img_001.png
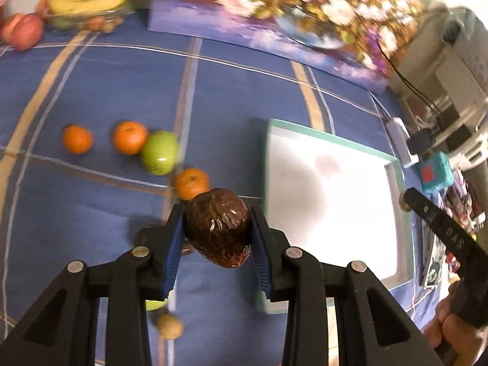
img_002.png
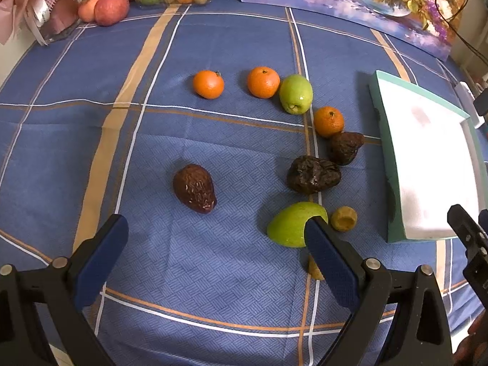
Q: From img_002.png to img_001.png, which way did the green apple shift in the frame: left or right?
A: Left.
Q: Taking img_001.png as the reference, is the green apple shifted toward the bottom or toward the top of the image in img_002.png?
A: Toward the top.
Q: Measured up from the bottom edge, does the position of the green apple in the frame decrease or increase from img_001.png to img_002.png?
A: Increase.
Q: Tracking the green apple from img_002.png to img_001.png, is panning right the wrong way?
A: Yes.
